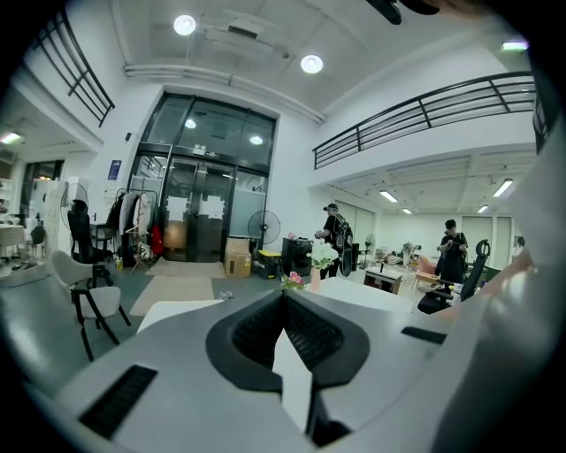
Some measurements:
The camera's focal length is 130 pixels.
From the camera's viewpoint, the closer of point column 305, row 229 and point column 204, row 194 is point column 204, row 194.
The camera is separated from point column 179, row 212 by 9.4 feet.
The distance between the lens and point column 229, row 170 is 11.2 feet.
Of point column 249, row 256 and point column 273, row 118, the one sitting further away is point column 273, row 118.
